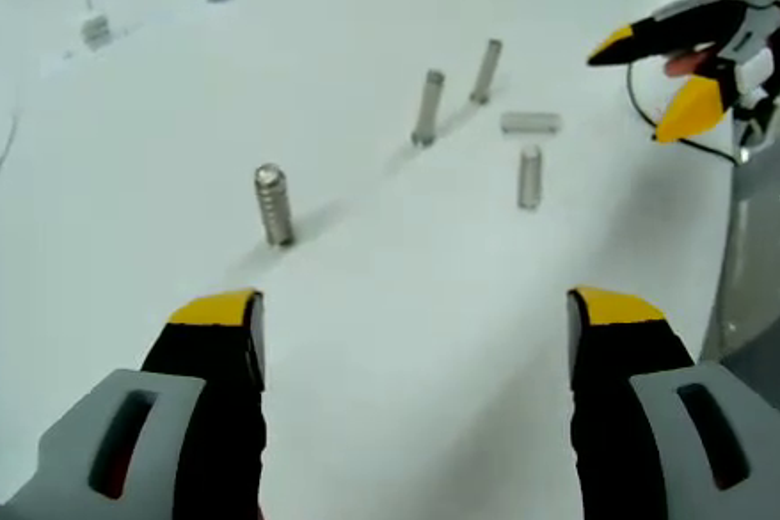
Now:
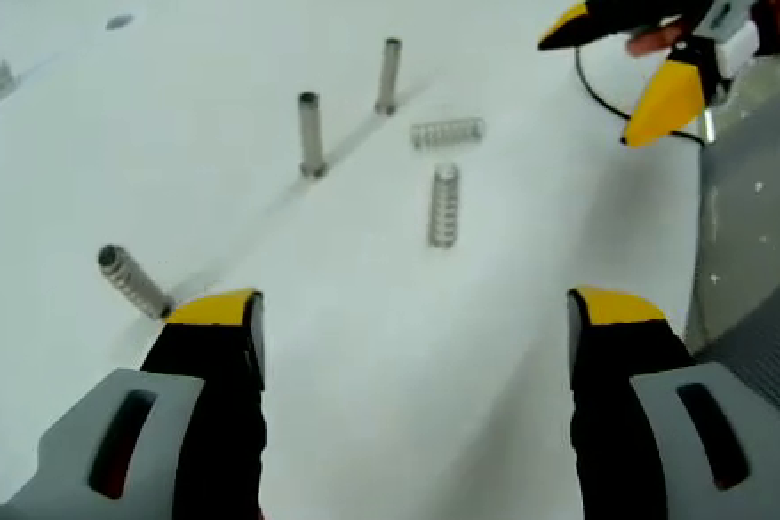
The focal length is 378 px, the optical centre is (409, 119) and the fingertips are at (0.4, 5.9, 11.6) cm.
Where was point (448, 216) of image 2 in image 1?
[533, 186]
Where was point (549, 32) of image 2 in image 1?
[599, 50]
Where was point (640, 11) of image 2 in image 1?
[678, 36]
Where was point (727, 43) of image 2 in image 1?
[745, 64]
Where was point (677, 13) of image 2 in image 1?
[711, 40]
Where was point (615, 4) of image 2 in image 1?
[657, 28]
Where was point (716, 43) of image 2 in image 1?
[736, 64]
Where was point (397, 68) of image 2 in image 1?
[495, 65]
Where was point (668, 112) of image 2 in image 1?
[689, 120]
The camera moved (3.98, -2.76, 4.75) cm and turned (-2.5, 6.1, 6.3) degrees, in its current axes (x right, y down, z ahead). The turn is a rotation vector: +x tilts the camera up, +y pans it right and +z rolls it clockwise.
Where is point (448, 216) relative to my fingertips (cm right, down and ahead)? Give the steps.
Match in image 1: (533, 186)
Lens distortion: small
With the camera's turn undone = (533, 186) rotated by (2.5, -6.1, -6.3) degrees = (495, 156)
Parallax in y = 156 - 216 = -60 px
Pixels from centre = 156 - 119 = 37 px
Depth = (focal length × move down - pixels from centre × move ahead) / parallax = (378 × (-2.76) - 37 × 4.75) / (-60) = (-1043.28 - 175.75) / (-60) = -1219.03 / (-60) = 20.3 cm
Right of the camera ≈ 2.1 cm
Down from the camera ≈ 5.4 cm
From the fingertips = (right, down, depth) - fingertips = (2.1, 5.4, 20.3) - (0.4, 5.9, 11.6) = (1.7, -0.5, 8.7) cm
Between the fingers? no
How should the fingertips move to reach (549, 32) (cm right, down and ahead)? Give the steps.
Match in image 1: (599, 50)
Lens distortion: too large to triangulate
Estimated depth ≈ 25.4 cm
Right of the camera ≈ 10.1 cm
Down from the camera ≈ -6.2 cm
From the fingertips = (right, down, depth) - fingertips = (10.1, -6.2, 25.4) - (0.4, 5.9, 11.6) = (9.7, -12.1, 13.8) cm
Between the fingers? no
